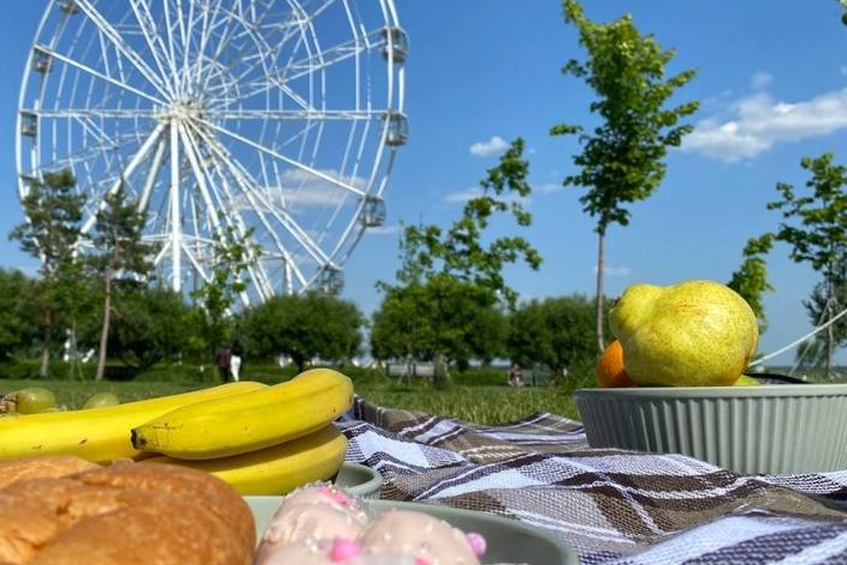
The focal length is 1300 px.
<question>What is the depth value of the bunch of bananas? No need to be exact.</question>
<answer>54 cm</answer>
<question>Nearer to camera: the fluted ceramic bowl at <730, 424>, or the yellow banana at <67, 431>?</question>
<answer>The yellow banana</answer>
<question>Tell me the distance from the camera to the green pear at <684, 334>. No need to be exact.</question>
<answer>77 cm</answer>
